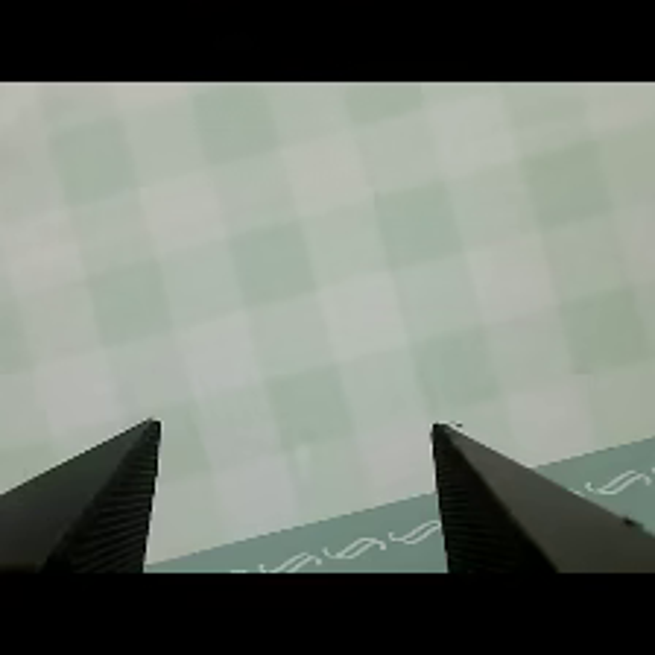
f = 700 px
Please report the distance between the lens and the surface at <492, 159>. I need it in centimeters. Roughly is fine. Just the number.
36
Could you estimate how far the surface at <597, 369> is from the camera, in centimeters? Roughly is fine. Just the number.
35
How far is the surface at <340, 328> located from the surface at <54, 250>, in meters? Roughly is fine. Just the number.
0.15
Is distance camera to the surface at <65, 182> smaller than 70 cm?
yep
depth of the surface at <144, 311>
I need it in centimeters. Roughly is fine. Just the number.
36
